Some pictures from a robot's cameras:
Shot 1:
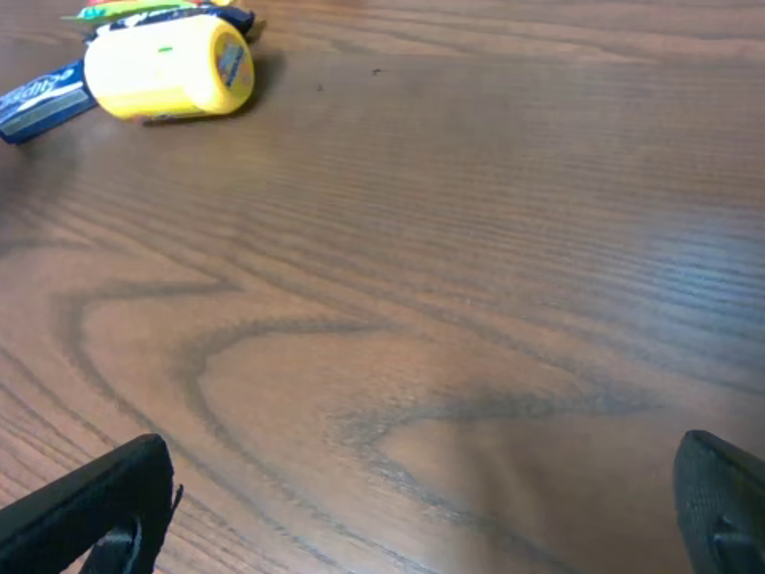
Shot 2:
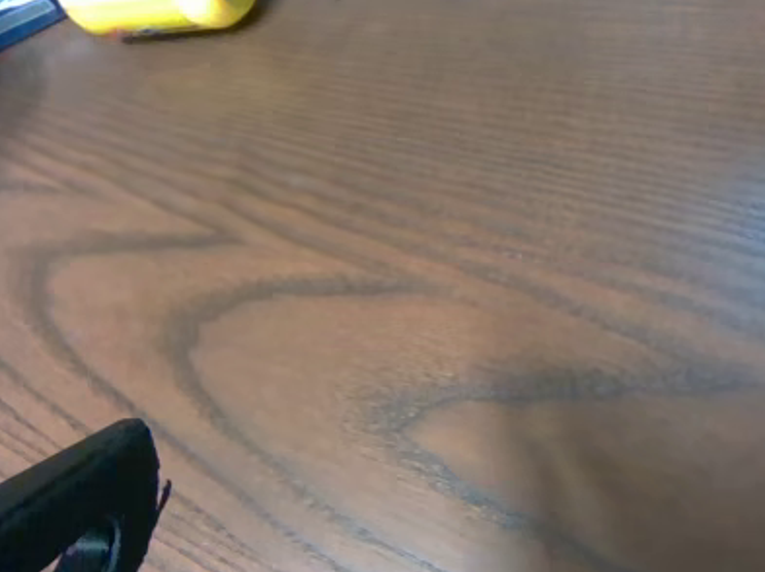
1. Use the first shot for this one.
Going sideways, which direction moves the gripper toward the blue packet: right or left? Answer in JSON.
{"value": "left"}
